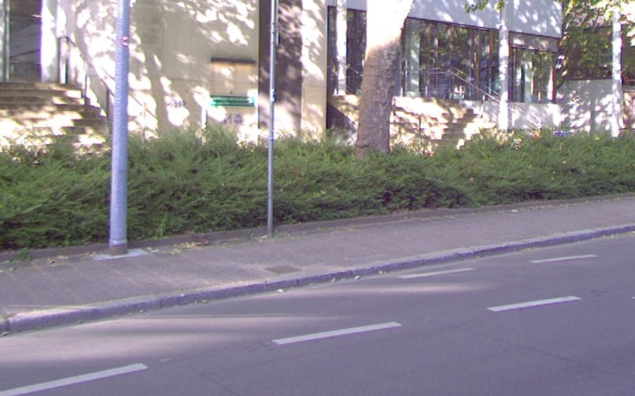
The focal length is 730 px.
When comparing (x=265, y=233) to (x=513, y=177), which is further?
(x=513, y=177)

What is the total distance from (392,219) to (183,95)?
8402mm

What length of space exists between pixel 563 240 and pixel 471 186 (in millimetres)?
2604

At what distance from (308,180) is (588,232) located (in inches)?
163

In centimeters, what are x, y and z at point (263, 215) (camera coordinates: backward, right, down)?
(-963, -69, 21)

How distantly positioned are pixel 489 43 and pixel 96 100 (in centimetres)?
2383

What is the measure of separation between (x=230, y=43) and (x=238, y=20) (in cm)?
62

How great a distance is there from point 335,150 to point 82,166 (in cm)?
417

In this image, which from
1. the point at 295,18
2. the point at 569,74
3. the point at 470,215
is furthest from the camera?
the point at 569,74

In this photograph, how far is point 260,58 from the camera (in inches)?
730

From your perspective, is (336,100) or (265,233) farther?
(336,100)

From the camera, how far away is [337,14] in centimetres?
2104

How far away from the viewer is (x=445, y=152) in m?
14.0

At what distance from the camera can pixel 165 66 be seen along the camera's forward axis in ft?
56.0

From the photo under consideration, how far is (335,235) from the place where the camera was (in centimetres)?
932

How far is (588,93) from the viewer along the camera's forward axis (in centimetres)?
4246

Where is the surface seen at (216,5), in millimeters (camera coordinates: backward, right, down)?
(-17649, -2454, -4538)

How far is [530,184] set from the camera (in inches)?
503

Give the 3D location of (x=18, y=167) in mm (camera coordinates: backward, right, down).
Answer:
(-9133, -3616, -378)

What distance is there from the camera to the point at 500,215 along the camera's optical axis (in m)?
11.5

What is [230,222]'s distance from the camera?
30.4 feet

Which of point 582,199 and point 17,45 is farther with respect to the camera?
point 17,45

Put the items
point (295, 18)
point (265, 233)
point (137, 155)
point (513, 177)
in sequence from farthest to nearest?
point (295, 18) > point (513, 177) > point (137, 155) > point (265, 233)
